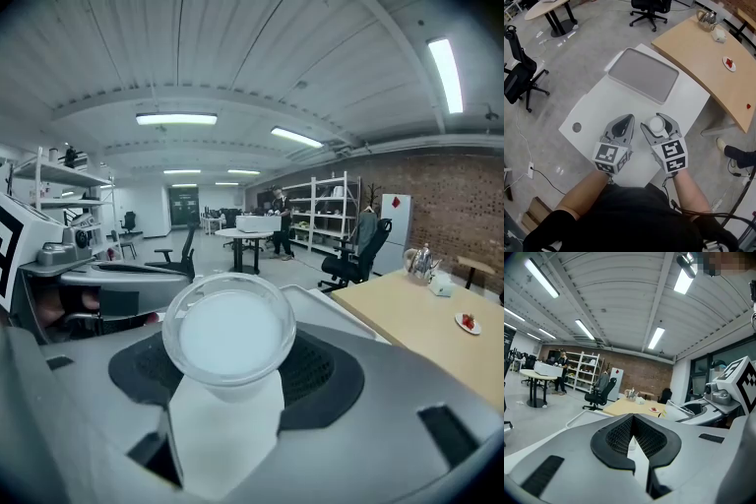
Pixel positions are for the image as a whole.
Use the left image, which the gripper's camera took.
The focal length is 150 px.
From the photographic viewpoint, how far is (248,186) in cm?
637.4

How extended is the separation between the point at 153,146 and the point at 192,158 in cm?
157.1

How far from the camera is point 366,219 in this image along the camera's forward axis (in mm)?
2499

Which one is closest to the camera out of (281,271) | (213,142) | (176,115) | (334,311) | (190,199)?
(334,311)

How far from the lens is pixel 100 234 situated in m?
2.181

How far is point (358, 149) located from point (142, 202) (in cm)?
744.5

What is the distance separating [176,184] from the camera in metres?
5.493

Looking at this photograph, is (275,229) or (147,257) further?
(147,257)

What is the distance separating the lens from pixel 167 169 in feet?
13.625

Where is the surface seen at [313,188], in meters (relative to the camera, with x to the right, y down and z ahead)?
(1.616, -1.622, 3.573)

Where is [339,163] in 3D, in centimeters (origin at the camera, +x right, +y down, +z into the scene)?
(233.3, -226.6, 331.1)

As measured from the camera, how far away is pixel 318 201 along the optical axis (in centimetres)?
377.2

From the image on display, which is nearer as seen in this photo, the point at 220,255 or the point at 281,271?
the point at 281,271

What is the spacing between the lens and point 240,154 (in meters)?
4.074

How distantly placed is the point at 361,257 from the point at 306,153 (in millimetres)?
3193

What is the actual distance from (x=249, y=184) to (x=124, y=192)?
18.056ft

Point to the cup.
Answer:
(229, 334)

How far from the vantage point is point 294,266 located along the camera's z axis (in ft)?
9.629
